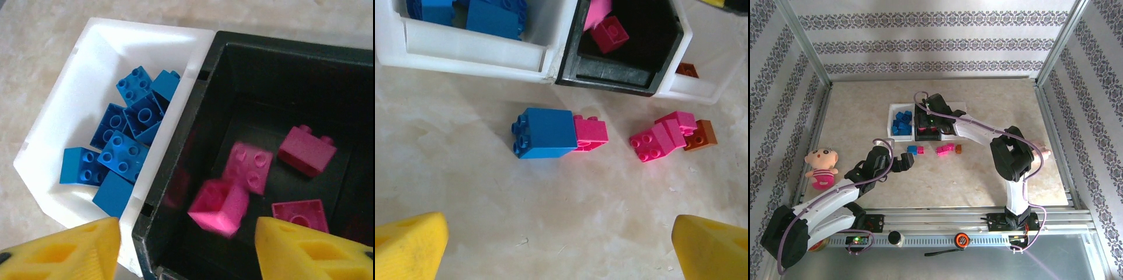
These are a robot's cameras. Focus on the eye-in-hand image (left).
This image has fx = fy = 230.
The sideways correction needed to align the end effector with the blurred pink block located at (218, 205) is 0.023 m right.
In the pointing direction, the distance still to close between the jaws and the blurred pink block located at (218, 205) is 0.064 m.
